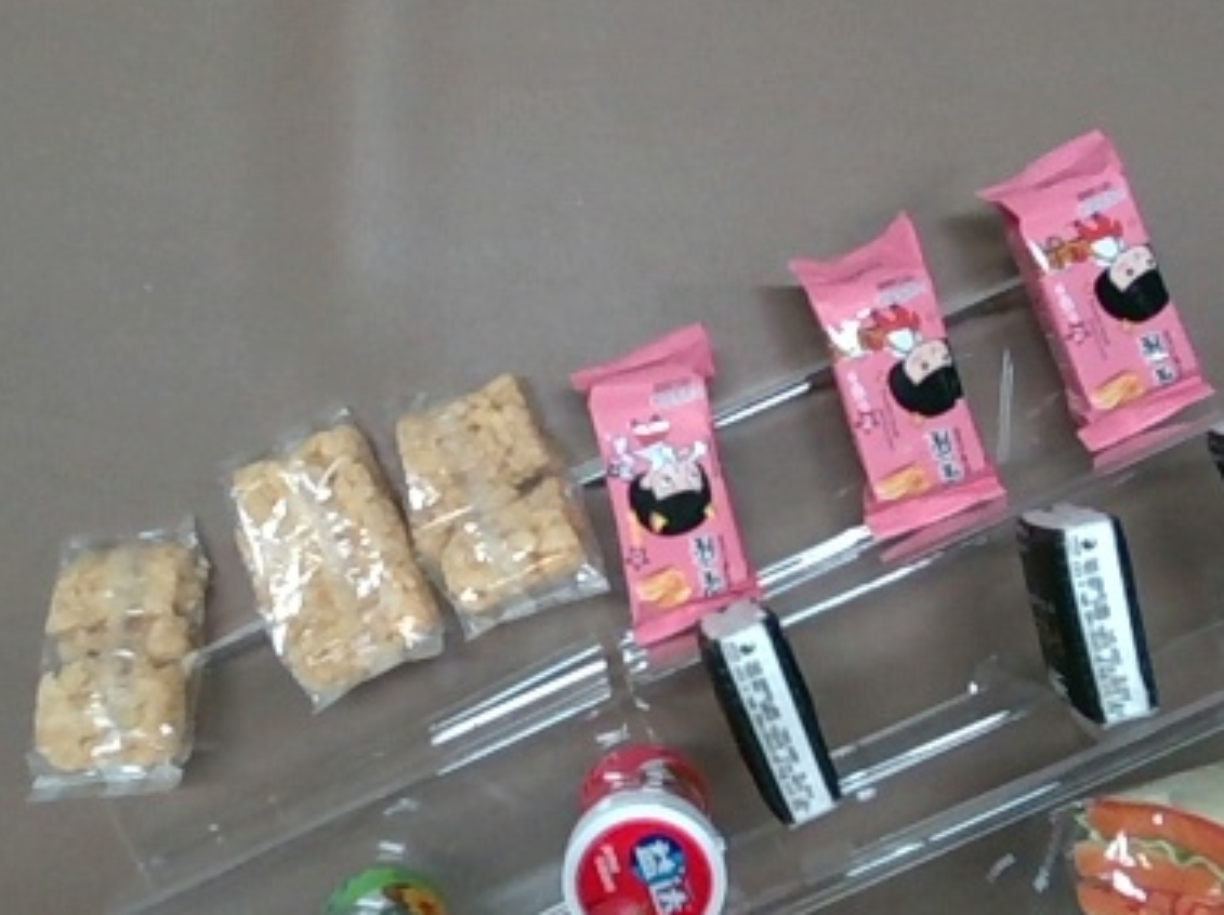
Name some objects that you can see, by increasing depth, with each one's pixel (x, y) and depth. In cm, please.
1. pink snack packet: [1076, 235], 51.0 cm
2. pink snack packet: [917, 439], 51.2 cm
3. pink snack packet: [680, 540], 51.3 cm
4. wrapped oat snack: [112, 715], 52.5 cm
5. wrapped oat snack: [495, 517], 53.1 cm
6. wrapped oat snack: [342, 595], 53.5 cm

